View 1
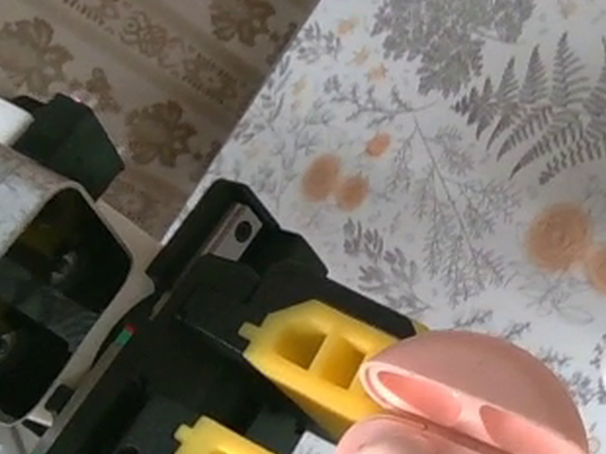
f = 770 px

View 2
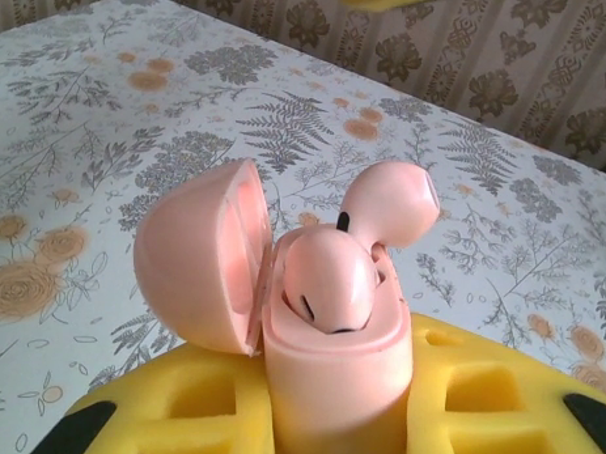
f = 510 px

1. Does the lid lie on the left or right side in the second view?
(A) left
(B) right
(A)
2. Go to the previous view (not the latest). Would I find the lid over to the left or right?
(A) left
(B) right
(B)
